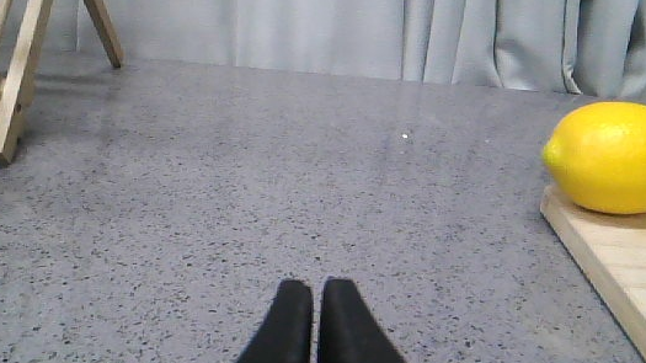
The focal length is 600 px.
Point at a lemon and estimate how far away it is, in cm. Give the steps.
Pixel: (625, 158)
Endpoints: (623, 102), (623, 214)
Apparent span = 214 − 102 = 112 px
Actual span ≈ 6.4 cm
Depth = focal length × actual span / apparent span = 600 × 6.4 / 112 = 34.3 cm
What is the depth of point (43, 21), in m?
0.45
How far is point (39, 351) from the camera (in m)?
0.24
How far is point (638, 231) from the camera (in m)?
0.34
